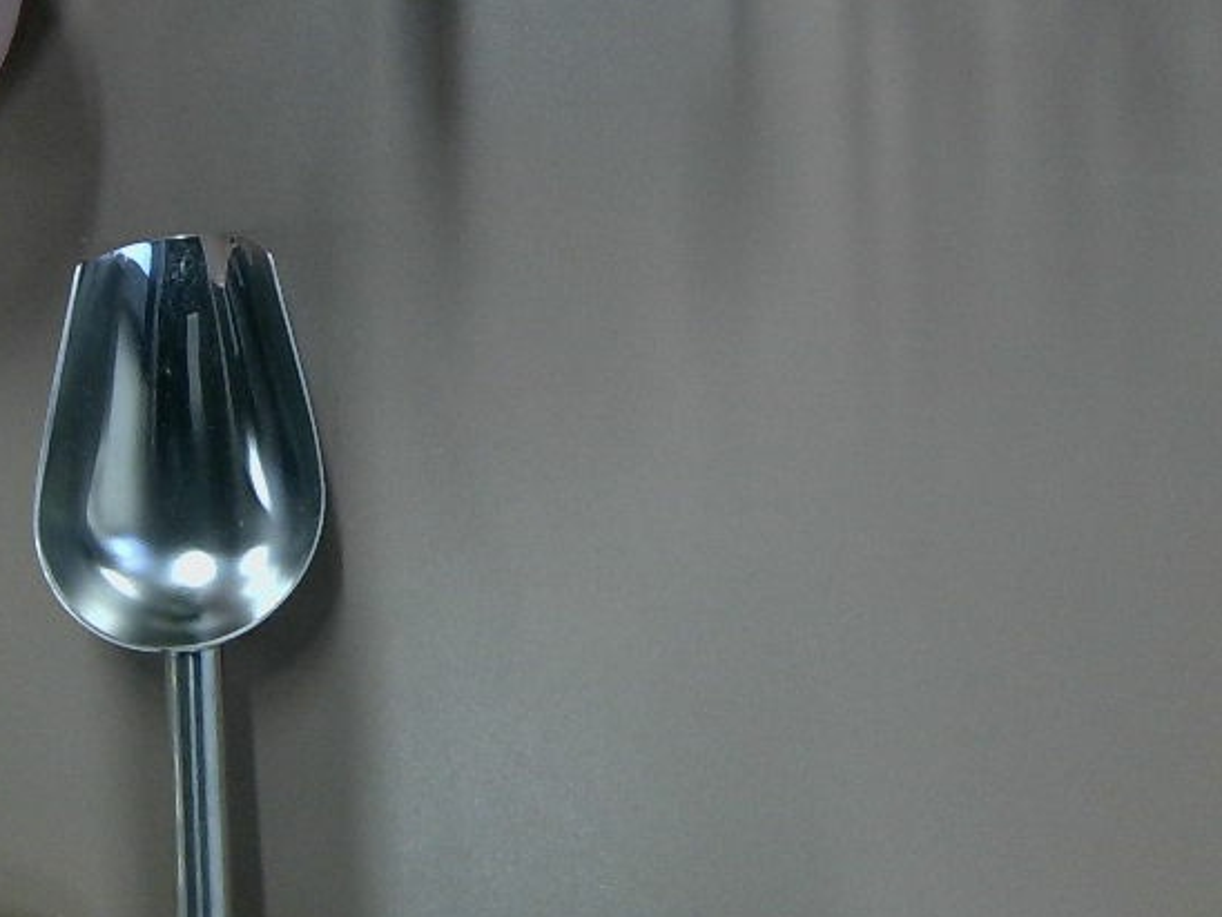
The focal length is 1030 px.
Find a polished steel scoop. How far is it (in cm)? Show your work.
Location: (181, 500)
Opposite edges: (40, 557), (288, 592)
Apparent size = √((288 − 40)² + (592 − 557)²) = 250 px
Physical size ≈ 8.4 cm
Depth = focal length × physical size ÷ apparent size = 1030 × 8.4 ÷ 250 = 34.6 cm
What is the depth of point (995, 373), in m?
0.395
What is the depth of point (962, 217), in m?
0.395
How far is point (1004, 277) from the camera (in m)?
0.395
